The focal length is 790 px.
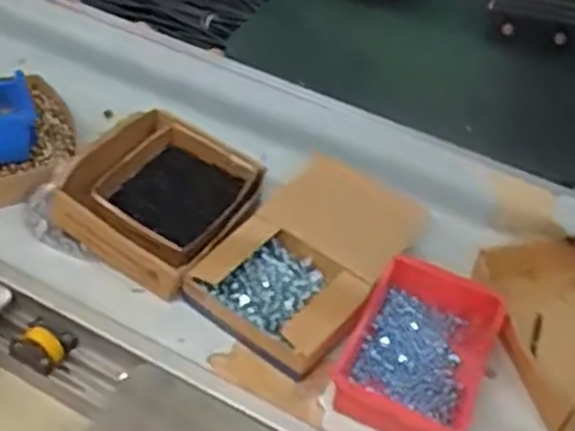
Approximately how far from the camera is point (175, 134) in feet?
3.39

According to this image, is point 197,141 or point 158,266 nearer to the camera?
point 158,266

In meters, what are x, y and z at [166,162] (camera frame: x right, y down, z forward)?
(-0.161, -0.071, 1.033)

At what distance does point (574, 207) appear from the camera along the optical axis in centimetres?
109.6

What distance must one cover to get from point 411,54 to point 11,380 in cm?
79.8

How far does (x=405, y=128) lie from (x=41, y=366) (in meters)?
0.60

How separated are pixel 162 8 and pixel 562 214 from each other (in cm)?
81.9

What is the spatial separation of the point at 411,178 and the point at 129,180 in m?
0.41

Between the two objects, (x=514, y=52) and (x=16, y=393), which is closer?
(x=16, y=393)

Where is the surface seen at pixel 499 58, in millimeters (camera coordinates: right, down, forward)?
(338, -253, 1278)

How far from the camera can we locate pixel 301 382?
0.83 metres

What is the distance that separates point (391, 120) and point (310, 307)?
407mm

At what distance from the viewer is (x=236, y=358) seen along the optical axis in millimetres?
844

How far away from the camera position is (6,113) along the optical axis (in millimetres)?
1007

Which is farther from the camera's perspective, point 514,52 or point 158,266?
point 514,52

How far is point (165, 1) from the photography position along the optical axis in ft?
4.85

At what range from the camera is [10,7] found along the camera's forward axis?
136.0cm

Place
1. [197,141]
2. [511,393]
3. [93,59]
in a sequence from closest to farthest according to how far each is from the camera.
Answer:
[511,393] < [197,141] < [93,59]

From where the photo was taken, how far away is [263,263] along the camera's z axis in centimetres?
91.6

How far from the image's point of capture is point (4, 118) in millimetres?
990

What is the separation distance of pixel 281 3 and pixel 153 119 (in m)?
0.51

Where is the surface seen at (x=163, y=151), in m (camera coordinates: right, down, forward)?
(-0.165, -0.086, 1.035)

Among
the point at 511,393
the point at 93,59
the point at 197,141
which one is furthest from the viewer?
the point at 93,59
